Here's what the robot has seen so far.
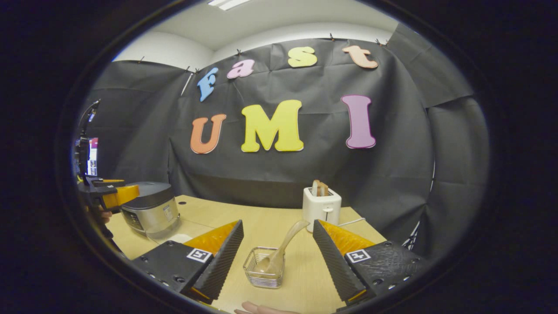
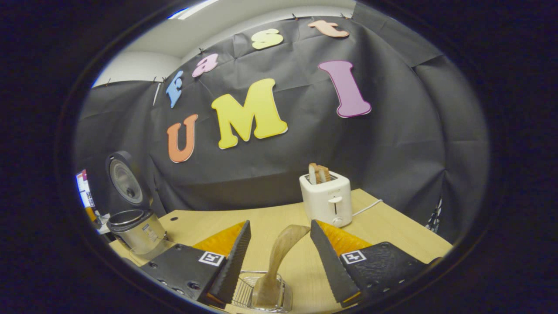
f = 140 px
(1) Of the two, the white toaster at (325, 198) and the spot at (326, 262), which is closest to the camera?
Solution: The spot at (326, 262), by the look of it.
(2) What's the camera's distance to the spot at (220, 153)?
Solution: About 688 mm.
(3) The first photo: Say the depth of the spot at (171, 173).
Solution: Looks like 1097 mm.
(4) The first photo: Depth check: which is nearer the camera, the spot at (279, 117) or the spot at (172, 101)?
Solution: The spot at (279, 117) sits closer.
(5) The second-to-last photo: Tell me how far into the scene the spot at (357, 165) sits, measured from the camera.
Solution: Its depth is about 629 mm.
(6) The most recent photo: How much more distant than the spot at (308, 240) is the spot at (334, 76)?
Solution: About 103 mm further away.
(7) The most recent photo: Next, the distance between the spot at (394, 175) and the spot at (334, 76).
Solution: I get 555 mm.
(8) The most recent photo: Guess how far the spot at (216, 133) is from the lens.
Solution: Roughly 703 mm.
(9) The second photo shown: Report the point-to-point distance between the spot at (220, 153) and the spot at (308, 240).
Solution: Best guess: 598 mm.
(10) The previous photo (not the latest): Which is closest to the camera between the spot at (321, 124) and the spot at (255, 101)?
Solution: The spot at (321, 124) is closest.
